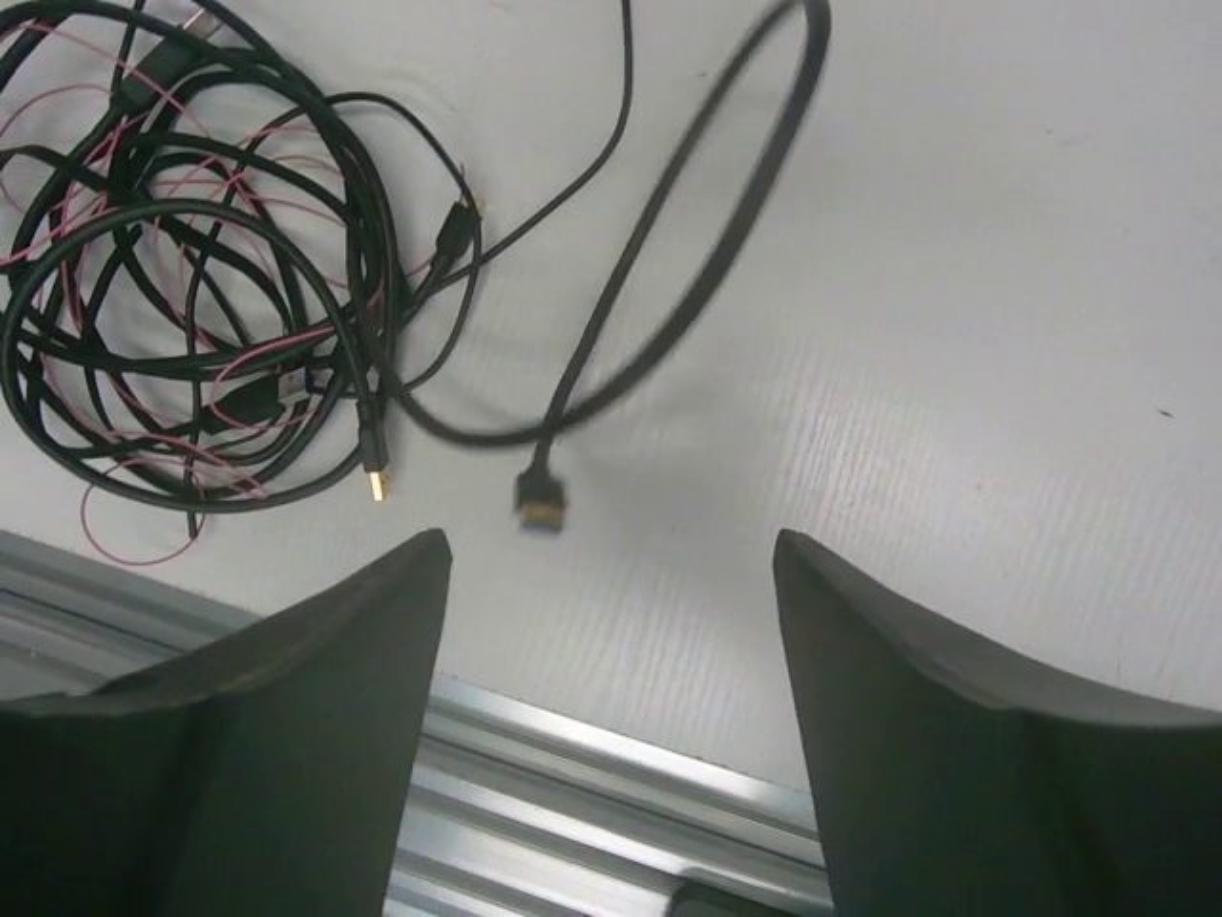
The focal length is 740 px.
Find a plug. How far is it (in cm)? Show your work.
Location: (541, 505)
Edge pixels: (541, 467), (541, 532)
Apparent span = 532 − 467 = 65 px
Physical span ≈ 2.7 cm
Depth = focal length × physical span ÷ apparent span = 740 × 2.7 ÷ 65 = 30.7 cm
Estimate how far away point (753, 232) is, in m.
0.29
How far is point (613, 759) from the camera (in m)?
0.31
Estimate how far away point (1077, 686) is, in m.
0.07
